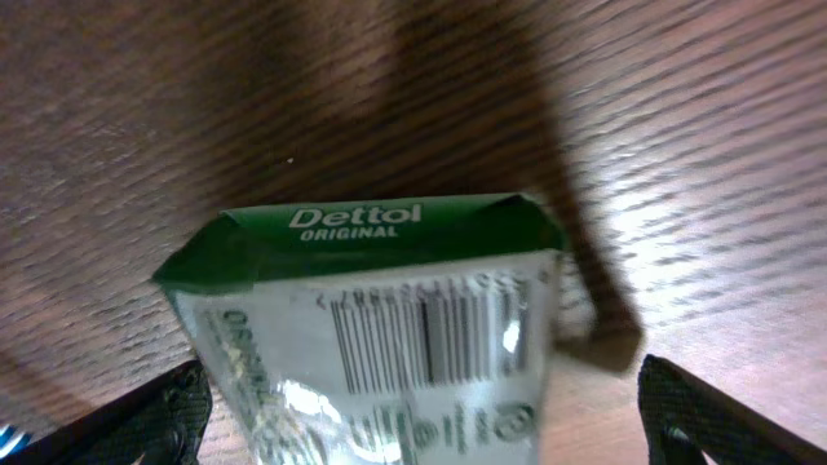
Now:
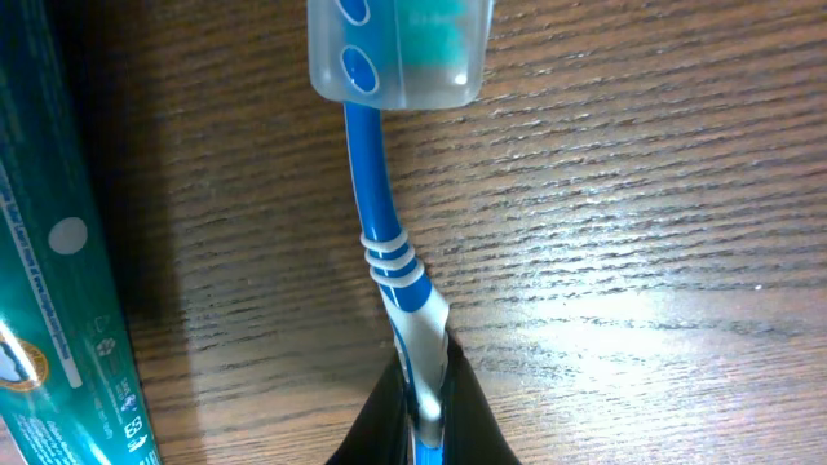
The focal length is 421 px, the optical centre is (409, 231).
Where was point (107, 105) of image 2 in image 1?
out of view
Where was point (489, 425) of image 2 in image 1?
on the gripper
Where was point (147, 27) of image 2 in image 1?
out of view
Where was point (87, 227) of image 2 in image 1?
out of view
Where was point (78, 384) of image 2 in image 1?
out of view
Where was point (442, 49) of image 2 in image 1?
out of view
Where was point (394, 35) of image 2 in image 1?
out of view
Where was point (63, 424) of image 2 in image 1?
out of view
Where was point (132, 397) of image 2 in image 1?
out of view
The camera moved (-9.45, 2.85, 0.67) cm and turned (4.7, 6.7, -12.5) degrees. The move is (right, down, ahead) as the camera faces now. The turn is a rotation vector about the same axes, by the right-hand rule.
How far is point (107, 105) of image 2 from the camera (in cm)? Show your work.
Same point in image 1: out of view, so can't triangulate
Estimated depth ≈ 6.9 cm
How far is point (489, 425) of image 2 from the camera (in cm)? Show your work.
Same point in image 1: it moves with the camera, so can't triangulate
Estimated depth ≈ 6.5 cm
